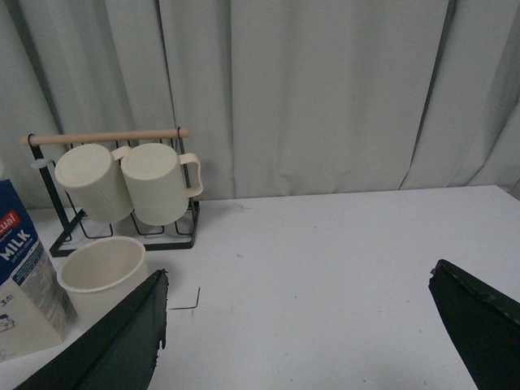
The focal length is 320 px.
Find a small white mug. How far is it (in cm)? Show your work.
Pixel: (150, 166)
Opposite edges: (153, 143), (177, 218)
Span in the image = √((177 - 153)² + (218 - 143)²) = 79 px
Physical span ≈ 11.5 cm
Depth = focal length · physical span / span in the image = 320 · 11.5 / 79 = 46.6 cm
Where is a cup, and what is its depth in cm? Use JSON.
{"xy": [106, 270], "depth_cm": 41.9}
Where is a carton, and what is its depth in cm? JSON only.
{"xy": [35, 305], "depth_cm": 34.5}
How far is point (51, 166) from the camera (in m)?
0.524
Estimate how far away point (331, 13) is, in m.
0.467
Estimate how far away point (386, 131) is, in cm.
57.7
